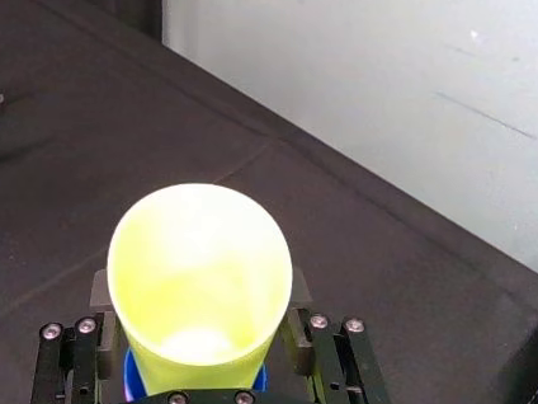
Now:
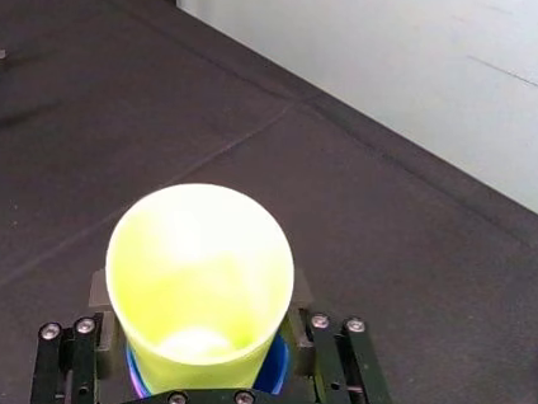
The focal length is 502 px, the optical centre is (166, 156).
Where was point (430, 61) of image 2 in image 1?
[403, 97]
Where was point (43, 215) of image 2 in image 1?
[37, 249]
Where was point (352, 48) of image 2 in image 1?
[330, 83]
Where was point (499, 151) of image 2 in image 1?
[468, 182]
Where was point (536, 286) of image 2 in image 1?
[492, 315]
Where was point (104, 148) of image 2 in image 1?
[95, 184]
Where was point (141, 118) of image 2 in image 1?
[130, 155]
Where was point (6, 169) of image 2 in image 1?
[2, 204]
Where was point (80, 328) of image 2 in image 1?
on the gripper
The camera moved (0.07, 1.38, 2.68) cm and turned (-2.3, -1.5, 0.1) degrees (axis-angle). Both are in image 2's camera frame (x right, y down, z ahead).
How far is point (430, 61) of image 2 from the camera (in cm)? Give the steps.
Match in image 1: (403, 97)
Lens distortion: small
Without the rotation = (403, 97) rotated by (2.3, 1.5, -0.1) degrees = (421, 75)
Shift in y = 75 - 61 = 14 px
Pixels from centre = 75 - 156 = -81 px
Depth = (focal length · move down - pixels from centre · move ahead) / shift = (502 · 1.38 - (-81) · 2.68) / 14 = (692.76 - (-217.08)) / 14 = 909.84 / 14 = 65.0 cm
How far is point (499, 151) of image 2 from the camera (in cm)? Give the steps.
Match in image 1: (468, 182)
Lens distortion: small
Without the rotation = (468, 182) rotated by (2.3, 1.5, -0.1) degrees = (486, 162)
Shift in x = 486 - 499 = -13 px
Pixels from centre = 486 - 166 = 320 px
Depth = (focal length · move right - pixels from centre · move ahead) / shift = (502 · 0.07 - 320 · 2.68) / (-13) = (35.14 - 857.6) / (-13) = -822.46 / (-13) = 63.3 cm
